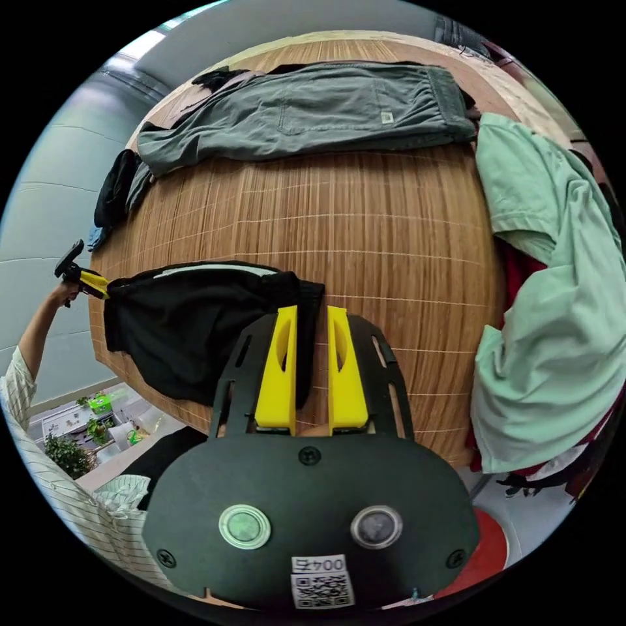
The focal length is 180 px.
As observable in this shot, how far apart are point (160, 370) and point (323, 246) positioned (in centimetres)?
43.0

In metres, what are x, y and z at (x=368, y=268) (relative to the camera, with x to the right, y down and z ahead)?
(0.072, -0.063, 0.228)

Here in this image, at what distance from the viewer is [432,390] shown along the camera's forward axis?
21.9cm

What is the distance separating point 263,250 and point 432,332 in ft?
0.88

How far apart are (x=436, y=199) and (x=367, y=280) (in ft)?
0.54

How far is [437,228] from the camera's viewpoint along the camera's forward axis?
19.8 centimetres

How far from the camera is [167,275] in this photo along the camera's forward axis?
0.886 feet

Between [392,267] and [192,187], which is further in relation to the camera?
[192,187]

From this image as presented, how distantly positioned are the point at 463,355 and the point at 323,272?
9.31 inches

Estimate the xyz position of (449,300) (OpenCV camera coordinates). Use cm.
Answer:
(18.5, -2.2, 20.5)

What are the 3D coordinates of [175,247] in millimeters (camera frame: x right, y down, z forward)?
(-289, -146, 300)

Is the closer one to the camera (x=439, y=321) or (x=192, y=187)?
(x=439, y=321)

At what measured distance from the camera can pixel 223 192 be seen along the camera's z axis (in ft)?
0.87

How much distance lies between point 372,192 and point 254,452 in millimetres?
295

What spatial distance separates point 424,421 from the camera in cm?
22.3

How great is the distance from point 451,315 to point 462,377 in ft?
0.32

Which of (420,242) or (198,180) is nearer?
(420,242)

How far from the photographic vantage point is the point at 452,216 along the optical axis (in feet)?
0.62

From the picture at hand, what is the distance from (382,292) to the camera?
0.23 metres

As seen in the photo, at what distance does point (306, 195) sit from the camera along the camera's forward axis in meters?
0.23

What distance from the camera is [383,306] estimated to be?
0.23 meters
